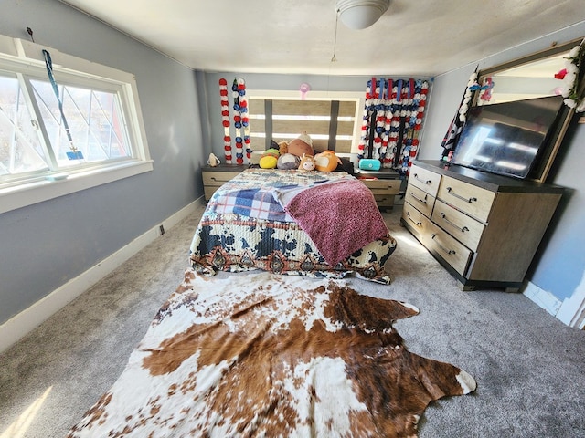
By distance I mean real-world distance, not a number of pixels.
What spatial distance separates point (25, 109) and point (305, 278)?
2239 millimetres

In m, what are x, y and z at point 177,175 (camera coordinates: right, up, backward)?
(-1.52, 0.58, -3.26)

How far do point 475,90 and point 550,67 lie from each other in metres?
0.79

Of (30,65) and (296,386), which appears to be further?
(30,65)

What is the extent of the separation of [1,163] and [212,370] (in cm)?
174

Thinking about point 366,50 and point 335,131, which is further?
point 335,131

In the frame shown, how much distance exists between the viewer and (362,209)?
6.61 feet

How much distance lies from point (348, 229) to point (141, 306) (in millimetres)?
1626

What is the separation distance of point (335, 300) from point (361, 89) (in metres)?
3.37

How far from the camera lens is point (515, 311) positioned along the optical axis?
1.78m

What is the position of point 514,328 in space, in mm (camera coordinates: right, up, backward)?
(1460, -726, -1619)

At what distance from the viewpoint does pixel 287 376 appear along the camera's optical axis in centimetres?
126

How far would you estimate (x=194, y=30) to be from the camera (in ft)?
6.97

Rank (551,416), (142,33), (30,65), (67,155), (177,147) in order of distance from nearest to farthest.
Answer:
1. (551,416)
2. (30,65)
3. (67,155)
4. (142,33)
5. (177,147)

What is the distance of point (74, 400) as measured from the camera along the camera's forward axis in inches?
44.9

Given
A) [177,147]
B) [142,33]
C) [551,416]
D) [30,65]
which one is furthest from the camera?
[177,147]

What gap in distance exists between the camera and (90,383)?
1.21 meters

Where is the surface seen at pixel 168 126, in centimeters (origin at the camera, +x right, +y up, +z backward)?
(-151, 113, -299)

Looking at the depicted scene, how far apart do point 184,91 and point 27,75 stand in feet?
6.46

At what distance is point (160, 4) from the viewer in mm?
1667

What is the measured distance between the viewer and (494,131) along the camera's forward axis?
2244mm

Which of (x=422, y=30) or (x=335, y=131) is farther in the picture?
(x=335, y=131)

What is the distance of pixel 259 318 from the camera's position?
163 centimetres
